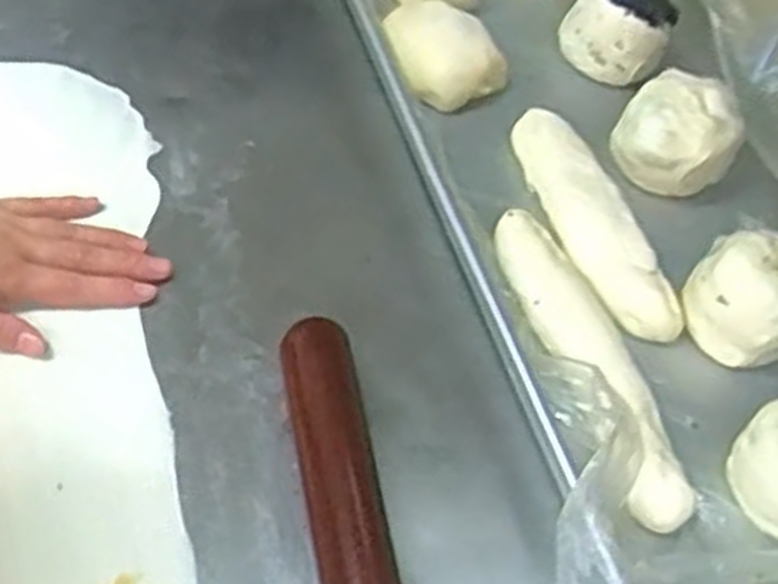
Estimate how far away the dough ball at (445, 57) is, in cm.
66.7
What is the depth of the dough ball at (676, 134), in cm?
62.6
